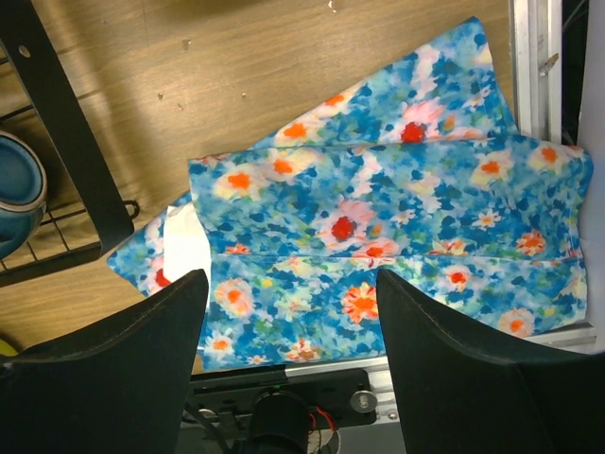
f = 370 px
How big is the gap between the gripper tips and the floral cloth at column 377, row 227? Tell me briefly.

Around 182 millimetres, I'd say.

